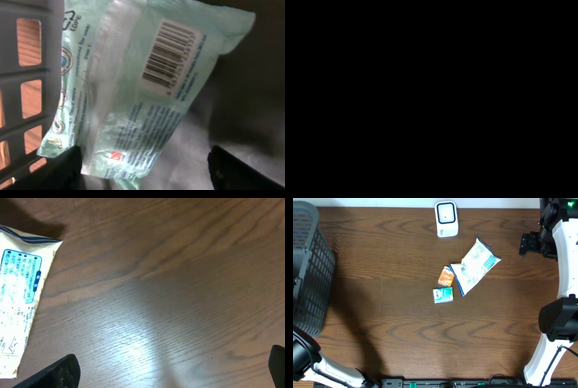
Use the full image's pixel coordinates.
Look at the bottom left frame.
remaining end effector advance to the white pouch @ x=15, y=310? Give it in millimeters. 118 mm
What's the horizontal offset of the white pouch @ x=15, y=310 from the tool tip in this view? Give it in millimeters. Left: 181 mm
